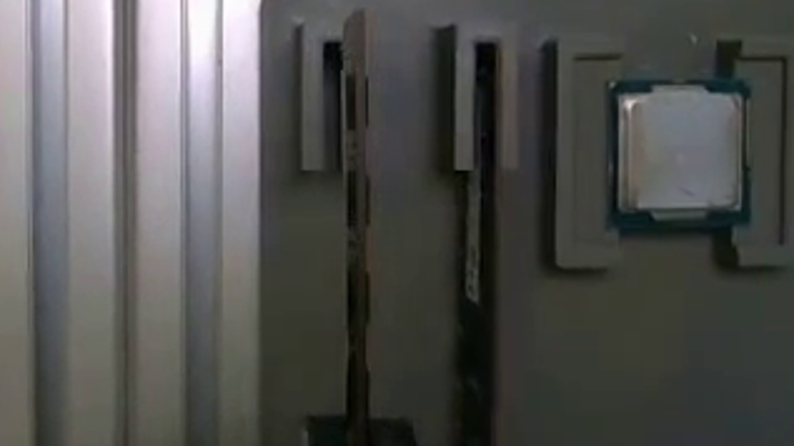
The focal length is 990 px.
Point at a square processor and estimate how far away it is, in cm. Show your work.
Position in the image: (680, 179)
Opposite edges: (680, 83), (680, 226)
Size in pixels = 226 − 83 = 143 px
True size ≈ 3.6 cm
Distance = focal length × true size / size in pixels = 990 × 3.6 / 143 = 24.9 cm
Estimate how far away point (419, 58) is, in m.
0.249
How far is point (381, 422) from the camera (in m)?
0.154
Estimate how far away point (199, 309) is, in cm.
26.0
